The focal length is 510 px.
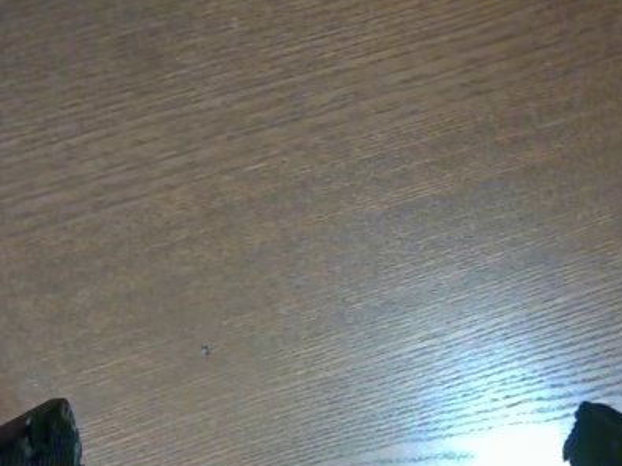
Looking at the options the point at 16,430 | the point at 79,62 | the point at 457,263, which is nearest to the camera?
the point at 16,430

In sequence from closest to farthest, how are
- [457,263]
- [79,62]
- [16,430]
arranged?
[16,430], [79,62], [457,263]

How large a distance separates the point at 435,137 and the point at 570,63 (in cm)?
7.4

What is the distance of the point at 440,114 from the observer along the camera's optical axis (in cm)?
23.4

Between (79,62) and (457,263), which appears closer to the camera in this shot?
(79,62)

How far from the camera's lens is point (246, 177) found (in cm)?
22.9

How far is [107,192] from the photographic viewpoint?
0.224 metres

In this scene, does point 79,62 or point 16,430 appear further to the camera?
point 79,62

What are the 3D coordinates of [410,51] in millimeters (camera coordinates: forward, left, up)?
(229, -45, 82)

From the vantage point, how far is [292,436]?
0.244m

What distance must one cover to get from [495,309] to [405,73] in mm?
120

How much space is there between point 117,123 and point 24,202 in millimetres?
52

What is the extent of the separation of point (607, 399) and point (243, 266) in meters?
0.199

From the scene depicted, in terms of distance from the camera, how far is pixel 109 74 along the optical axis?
0.218 m

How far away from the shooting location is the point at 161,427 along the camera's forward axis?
0.779ft

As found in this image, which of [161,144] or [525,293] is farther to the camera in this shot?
[525,293]

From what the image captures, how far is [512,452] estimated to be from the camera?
0.841 feet

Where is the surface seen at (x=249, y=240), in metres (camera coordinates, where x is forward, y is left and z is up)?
(0.232, 0.027, -0.003)

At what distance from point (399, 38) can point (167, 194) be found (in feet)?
0.407

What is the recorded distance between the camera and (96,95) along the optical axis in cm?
21.9

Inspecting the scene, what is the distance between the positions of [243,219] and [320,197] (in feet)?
0.119

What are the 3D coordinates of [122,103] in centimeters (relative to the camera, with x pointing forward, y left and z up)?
(22.0, 8.0, 5.5)

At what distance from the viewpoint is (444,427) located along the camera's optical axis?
251mm
